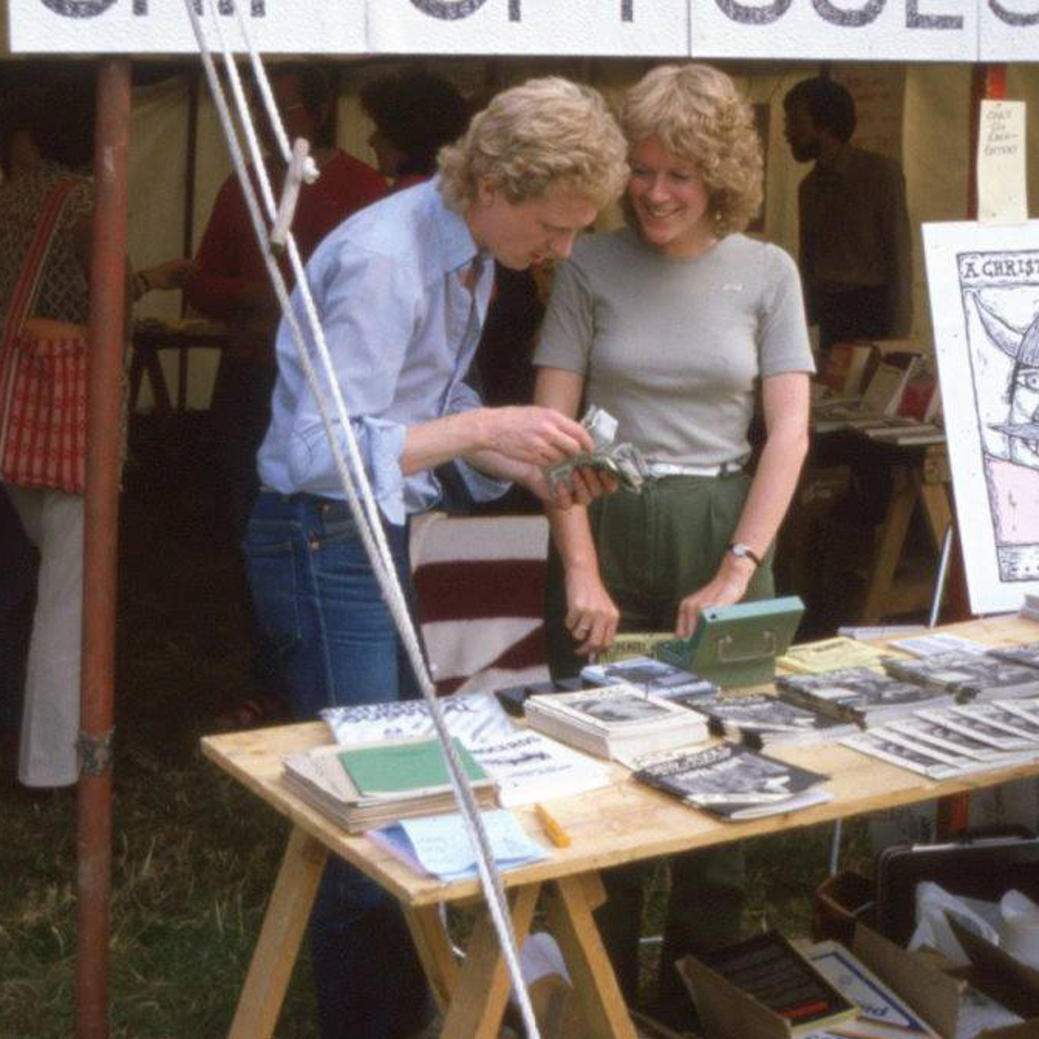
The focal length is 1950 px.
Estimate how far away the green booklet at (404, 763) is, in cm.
246.9
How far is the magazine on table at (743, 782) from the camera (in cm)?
254.1
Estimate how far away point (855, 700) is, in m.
2.98
